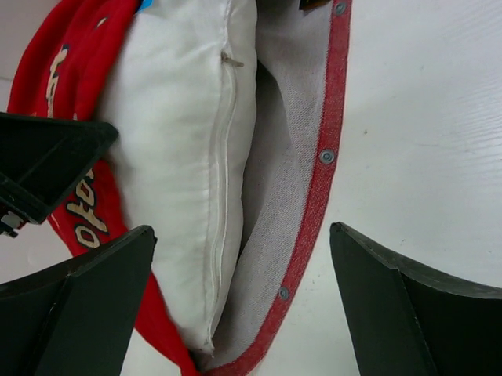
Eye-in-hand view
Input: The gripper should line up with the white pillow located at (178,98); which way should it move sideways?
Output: left
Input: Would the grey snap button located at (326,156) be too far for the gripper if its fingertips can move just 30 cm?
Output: No.
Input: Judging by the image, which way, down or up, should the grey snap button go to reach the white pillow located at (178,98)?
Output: up
